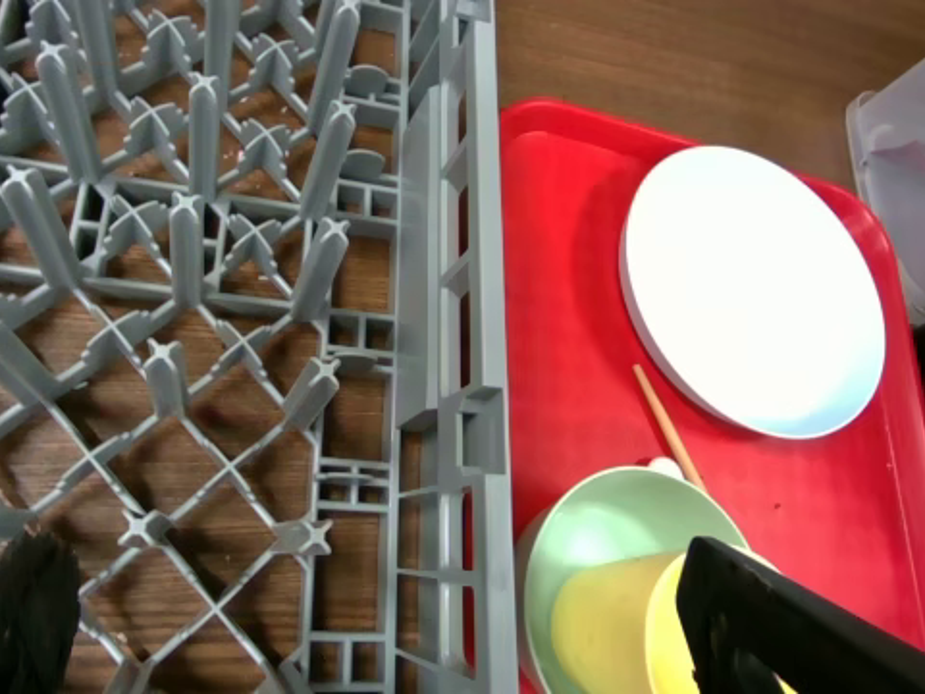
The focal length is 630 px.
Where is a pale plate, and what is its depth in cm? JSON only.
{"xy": [748, 286], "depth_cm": 38.4}
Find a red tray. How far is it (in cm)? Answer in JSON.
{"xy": [833, 498], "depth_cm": 35.9}
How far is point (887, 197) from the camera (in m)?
0.43
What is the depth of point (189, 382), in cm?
27.9
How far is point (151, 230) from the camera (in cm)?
27.7
